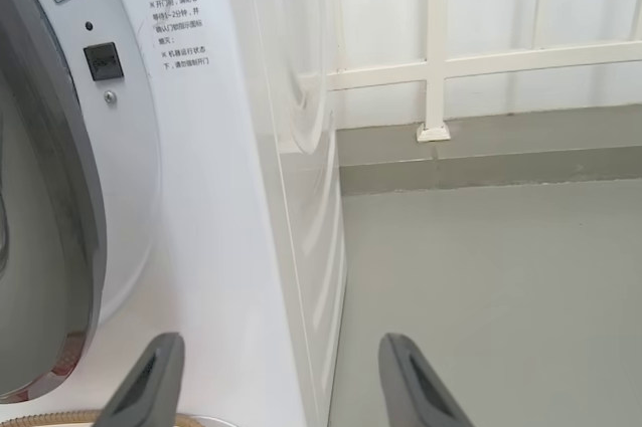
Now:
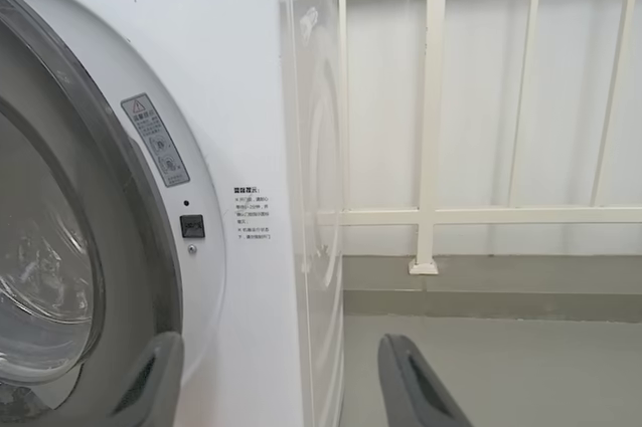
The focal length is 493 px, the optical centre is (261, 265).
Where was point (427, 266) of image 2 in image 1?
[437, 131]
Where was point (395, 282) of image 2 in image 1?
[402, 153]
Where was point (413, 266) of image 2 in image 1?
[421, 132]
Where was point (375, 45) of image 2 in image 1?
out of view
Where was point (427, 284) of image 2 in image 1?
[438, 152]
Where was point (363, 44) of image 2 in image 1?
out of view
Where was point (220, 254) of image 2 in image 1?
[147, 100]
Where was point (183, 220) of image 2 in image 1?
[89, 55]
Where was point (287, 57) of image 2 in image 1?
out of view
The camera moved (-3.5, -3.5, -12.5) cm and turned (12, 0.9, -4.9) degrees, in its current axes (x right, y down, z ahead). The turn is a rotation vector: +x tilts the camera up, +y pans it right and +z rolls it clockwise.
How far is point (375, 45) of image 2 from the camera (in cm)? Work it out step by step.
In image 1: out of view, so can't triangulate
Depth ≈ 119.3 cm
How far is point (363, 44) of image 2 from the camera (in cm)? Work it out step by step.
In image 1: out of view, so can't triangulate
Depth ≈ 120.0 cm
